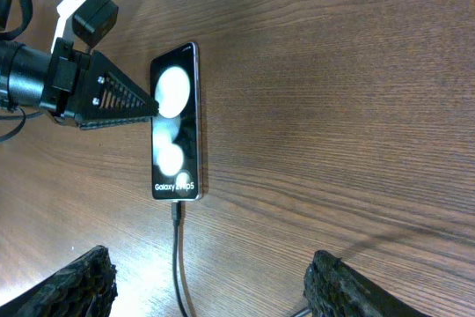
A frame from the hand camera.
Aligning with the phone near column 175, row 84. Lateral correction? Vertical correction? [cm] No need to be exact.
4 centimeters to the left and 1 centimeter up.
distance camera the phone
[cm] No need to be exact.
31 centimeters.
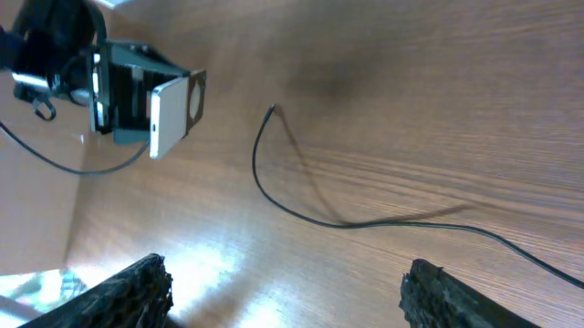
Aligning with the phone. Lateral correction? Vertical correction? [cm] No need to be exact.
12 centimeters to the left and 0 centimeters up.
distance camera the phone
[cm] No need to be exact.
31 centimeters.
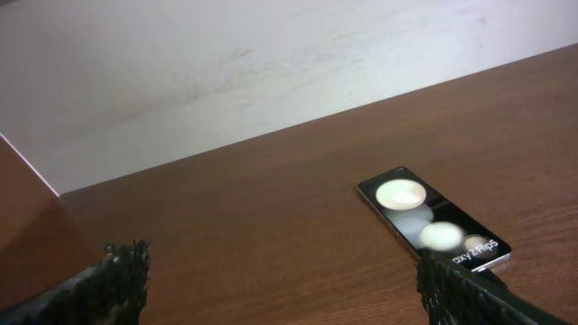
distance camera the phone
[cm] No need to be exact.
30 centimeters.
